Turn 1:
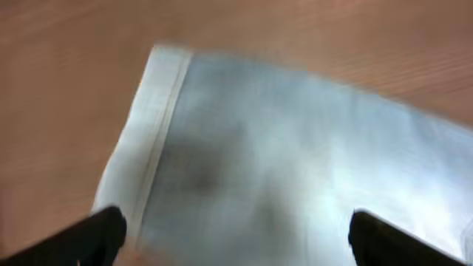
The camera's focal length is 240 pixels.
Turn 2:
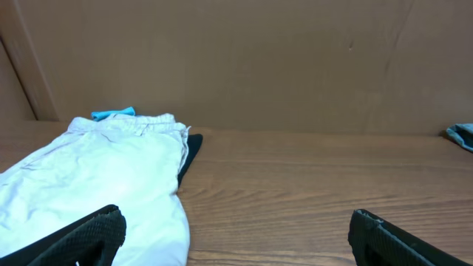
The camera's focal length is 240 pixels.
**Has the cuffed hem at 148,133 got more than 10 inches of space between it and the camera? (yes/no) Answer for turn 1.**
no

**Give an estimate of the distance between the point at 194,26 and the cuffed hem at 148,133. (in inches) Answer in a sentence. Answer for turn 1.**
As the crow flies, the point at 194,26 to the cuffed hem at 148,133 is 4.2 inches.

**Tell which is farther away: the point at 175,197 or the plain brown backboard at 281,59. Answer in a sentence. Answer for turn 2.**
Ranking the point at 175,197 and the plain brown backboard at 281,59 by depth, the farther comes out as the plain brown backboard at 281,59.

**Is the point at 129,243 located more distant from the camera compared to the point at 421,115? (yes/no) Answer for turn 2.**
no

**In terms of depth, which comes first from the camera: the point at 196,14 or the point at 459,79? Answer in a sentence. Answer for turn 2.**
Between the point at 196,14 and the point at 459,79, the one more in the foreground is the point at 196,14.

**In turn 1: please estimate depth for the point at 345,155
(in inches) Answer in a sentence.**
The camera is separated from the point at 345,155 by 8.6 inches.

